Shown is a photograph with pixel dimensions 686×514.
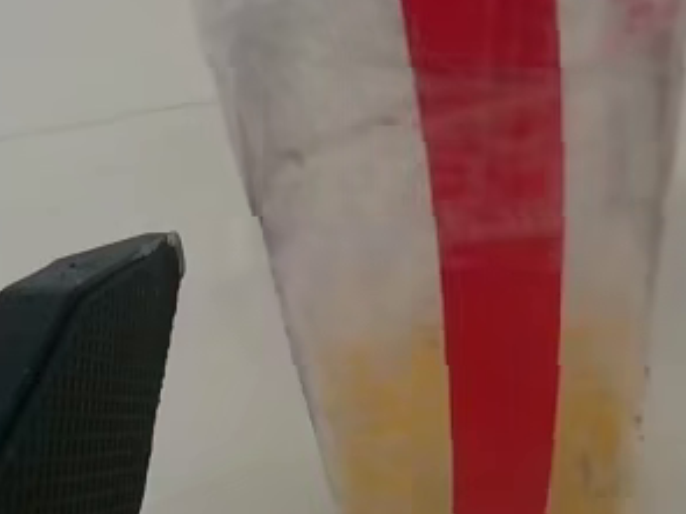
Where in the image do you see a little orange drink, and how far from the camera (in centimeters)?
(468, 491), 12.0 centimeters

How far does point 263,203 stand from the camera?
0.316ft

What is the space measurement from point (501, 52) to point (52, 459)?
49 millimetres

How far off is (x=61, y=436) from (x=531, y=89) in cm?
4.8

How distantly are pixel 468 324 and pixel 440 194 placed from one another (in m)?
0.019

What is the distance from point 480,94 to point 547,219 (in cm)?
1.4

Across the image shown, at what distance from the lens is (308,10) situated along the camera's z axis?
81 mm

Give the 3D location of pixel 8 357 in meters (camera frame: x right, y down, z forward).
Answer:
(-0.025, 0.007, 0.072)

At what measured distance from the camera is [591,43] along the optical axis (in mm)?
84

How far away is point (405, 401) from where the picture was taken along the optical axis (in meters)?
0.109

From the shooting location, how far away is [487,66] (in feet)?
0.265

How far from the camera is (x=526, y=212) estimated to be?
87 millimetres

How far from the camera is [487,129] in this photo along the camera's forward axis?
82 mm

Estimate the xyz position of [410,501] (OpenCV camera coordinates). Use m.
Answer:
(0.009, 0.032, 0.122)

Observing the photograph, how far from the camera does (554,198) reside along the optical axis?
0.085 meters
